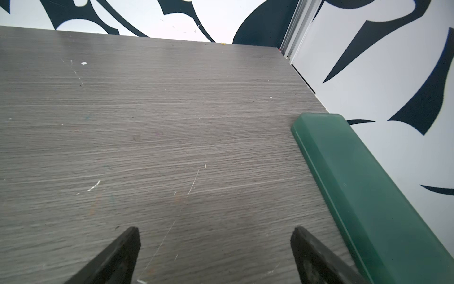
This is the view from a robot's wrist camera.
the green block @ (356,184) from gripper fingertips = 6.3 inches
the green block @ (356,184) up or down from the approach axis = down
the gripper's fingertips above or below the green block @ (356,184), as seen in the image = below
